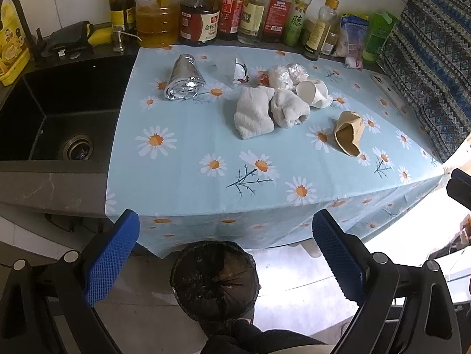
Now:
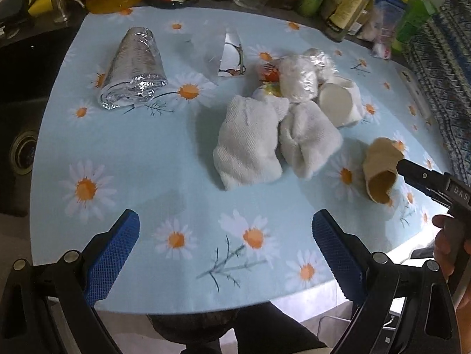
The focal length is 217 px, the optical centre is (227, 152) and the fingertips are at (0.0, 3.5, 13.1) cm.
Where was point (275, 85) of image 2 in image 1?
[266, 84]
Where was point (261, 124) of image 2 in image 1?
[258, 97]
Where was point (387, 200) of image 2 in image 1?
[358, 153]
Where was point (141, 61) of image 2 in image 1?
[191, 70]
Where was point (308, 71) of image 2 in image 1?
[283, 72]
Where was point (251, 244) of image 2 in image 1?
[260, 169]
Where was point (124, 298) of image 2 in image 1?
[178, 202]
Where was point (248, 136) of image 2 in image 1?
[252, 103]
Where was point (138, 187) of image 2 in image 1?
[190, 138]
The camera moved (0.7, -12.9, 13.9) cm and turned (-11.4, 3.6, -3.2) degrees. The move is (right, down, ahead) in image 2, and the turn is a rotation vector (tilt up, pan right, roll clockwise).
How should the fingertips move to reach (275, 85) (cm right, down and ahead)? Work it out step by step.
In image 1: (266, 84)
Lens distortion: small
Corrected for the turn = (266, 84) rotated by (11.4, -3.6, 3.2) degrees = (260, 36)
Parallax in y = 36 - 85 = -49 px
Pixels from centre = 36 - 152 = -116 px
Depth = (focal length * move down - pixels from centre * move ahead) / parallax = (217 * (-12.9) - (-116) * 13.9) / (-49) = (-2799.3 - (-1612.4)) / (-49) = -1186.9 / (-49) = 24.2 cm
Right of the camera: about 5.6 cm
Down from the camera: about -7.9 cm
Offset = (right, down, depth) - fingertips = (5.6, -7.9, 24.2) - (0.0, 3.5, 13.1) = (5.6, -11.4, 11.1) cm
Would closing now pinch that exact spot? no
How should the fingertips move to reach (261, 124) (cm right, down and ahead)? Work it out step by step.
In image 1: (258, 97)
Lens distortion: small
Corrected for the turn = (258, 97) rotated by (11.4, -3.6, 3.2) degrees = (250, 50)
Parallax in y = 50 - 124 = -74 px
Pixels from centre = 50 - 152 = -102 px
Depth = (focal length * move down - pixels from centre * move ahead) / parallax = (217 * (-12.9) - (-102) * 13.9) / (-74) = (-2799.3 - (-1417.8)) / (-74) = -1381.5 / (-74) = 18.7 cm
Right of the camera = (x - centre x) * depth / focal length = (261 - 227) * 18.7 / 217 = 2.9 cm
Down from the camera = (y - centre y) * depth / focal length = (124 - 152) * 18.7 / 217 = -2.4 cm
Offset = (right, down, depth) - fingertips = (2.9, -2.4, 18.7) - (0.0, 3.5, 13.1) = (2.9, -5.9, 5.6) cm
Would closing now pinch that exact spot? no
